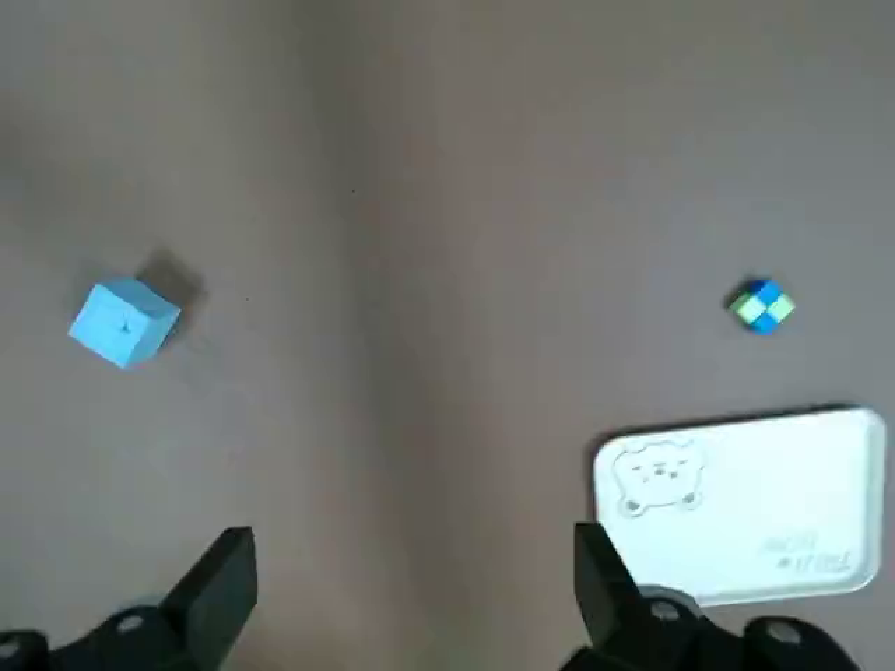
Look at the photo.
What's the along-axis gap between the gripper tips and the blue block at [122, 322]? Roughly 13.4 inches
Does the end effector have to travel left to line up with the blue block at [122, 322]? Yep
